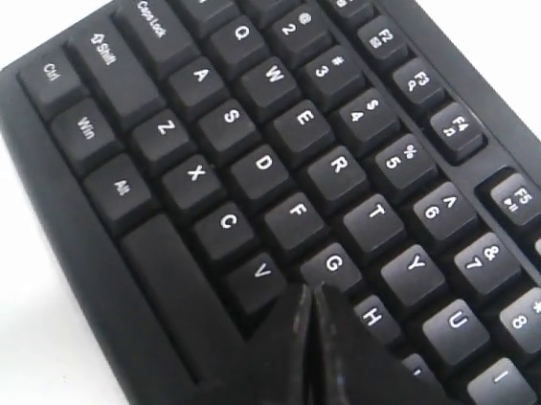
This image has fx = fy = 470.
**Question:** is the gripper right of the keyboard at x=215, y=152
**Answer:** Yes.

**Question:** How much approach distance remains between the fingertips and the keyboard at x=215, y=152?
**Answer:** Ignoring sideways offset, the keyboard at x=215, y=152 is ahead of the fingertips along the gripper's axis by 1.7 in.

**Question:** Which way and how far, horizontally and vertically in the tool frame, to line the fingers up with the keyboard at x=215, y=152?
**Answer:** To center the keyboard at x=215, y=152 on the tool axis, the gripper moves 1.1 in left and 1.5 in up.

